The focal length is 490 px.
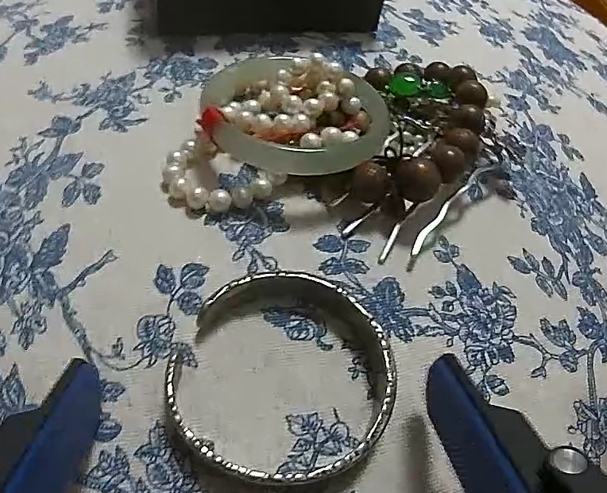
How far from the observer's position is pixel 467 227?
0.581ft

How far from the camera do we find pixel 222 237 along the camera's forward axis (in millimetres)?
157

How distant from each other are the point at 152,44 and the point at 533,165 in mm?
200

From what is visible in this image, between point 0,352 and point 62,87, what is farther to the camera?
point 62,87

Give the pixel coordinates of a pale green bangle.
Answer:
[294,127]

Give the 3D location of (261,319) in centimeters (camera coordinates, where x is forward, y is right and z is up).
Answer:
(14.0, -1.2, -2.1)

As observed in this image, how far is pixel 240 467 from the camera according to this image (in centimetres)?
10.5

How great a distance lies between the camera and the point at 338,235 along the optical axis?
0.165 metres

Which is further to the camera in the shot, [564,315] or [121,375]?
[564,315]

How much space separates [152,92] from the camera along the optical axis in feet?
0.662

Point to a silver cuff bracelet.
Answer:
[282,385]

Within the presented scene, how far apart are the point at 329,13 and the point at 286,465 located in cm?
22.8

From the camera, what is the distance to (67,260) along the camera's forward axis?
5.56 inches

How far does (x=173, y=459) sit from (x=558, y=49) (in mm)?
369

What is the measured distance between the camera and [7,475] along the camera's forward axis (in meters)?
0.065

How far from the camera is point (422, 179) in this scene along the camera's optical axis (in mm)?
159

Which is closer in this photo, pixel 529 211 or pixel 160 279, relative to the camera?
pixel 160 279

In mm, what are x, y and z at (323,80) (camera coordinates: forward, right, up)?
(184, 9, 65)

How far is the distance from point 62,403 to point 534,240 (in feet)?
0.561
